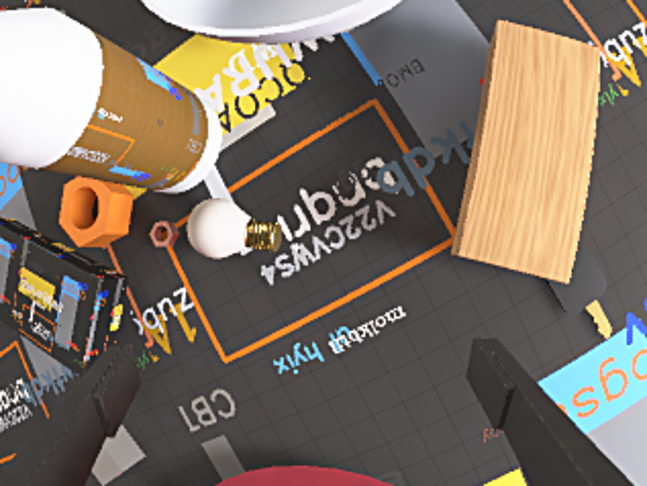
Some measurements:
How far into the scene is the nut at pixel x=170, y=233, counting from the camera? About 22 centimetres.
Range to the block at pixel x=531, y=154? About 15 centimetres.
Compared with the key at pixel x=582, y=288, is the bottle at pixel x=50, y=94 farther from the camera? No.
Could you check which is nearer to the camera, the point at x=19, y=344 or the point at x=419, y=237? The point at x=419, y=237.
